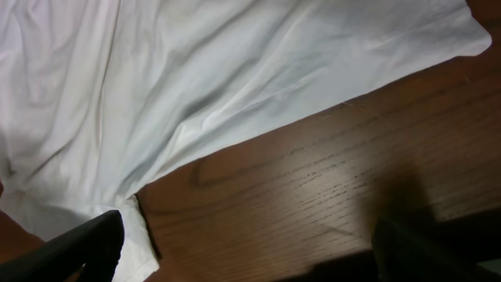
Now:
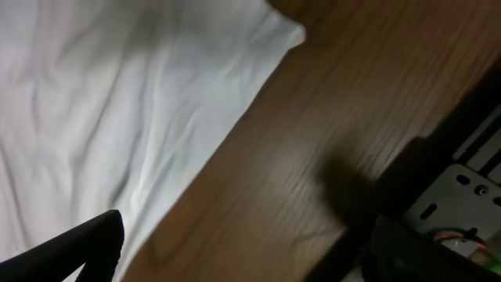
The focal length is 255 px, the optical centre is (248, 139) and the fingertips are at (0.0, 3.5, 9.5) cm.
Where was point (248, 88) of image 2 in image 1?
[386, 73]
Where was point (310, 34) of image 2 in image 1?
[488, 51]
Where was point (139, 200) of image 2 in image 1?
[214, 121]
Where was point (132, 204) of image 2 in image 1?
[205, 122]
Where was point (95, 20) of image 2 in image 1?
out of view
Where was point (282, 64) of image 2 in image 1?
[436, 67]
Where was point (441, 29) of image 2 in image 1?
out of view
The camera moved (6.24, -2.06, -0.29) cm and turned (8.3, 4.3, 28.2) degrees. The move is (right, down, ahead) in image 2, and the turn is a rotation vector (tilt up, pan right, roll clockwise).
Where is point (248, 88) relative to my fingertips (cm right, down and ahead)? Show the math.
Match in image 1: (386, 73)
Lens distortion: small
Without the rotation = (386, 73) rotated by (-8.3, -4.3, -28.2) degrees = (323, 63)
Shift in x = 323 − 248 = 75 px
Pixels from centre = 323 − 248 = 75 px
Depth = (focal length × move right − pixels from centre × move ahead) / shift = (255 × 6.24 − 75 × (-0.29)) / 75 = (1591.2 − (-21.75)) / 75 = 1612.95 / 75 = 21.5 cm
Right of the camera = (x − centre x) × depth / focal length = (248 − 248) × 21.5 / 255 = 0.0 cm
Down from the camera = (y − centre y) × depth / focal length = (88 − 139) × 21.5 / 255 = -4.3 cm
Offset = (right, down, depth) − fingertips = (0.0, -4.3, 21.5) − (0.0, 3.5, 9.5) = (0.0, -7.8, 12.0) cm
Between the fingers? no
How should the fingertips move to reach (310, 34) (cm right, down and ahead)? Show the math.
Match in image 1: (488, 51)
Lens distortion: small
Without the rotation = (488, 51) rotated by (-8.3, -4.3, -28.2) degrees = (389, 8)
Shift in x = 389 − 310 = 79 px
Pixels from centre = 389 − 248 = 141 px
Depth = (focal length × move right − pixels from centre × move ahead) / shift = (255 × 6.24 − 141 × (-0.29)) / 79 = (1591.2 − (-40.89)) / 79 = 1632.09 / 79 = 20.7 cm
Right of the camera = (x − centre x) × depth / focal length = (310 − 248) × 20.7 / 255 = 5.0 cm
Down from the camera = (y − centre y) × depth / focal length = (34 − 139) × 20.7 / 255 = -8.5 cm
Offset = (right, down, depth) − fingertips = (5.0, -8.5, 20.7) − (0.0, 3.5, 9.5) = (5.0, -12.0, 11.2) cm
Between the fingers? no
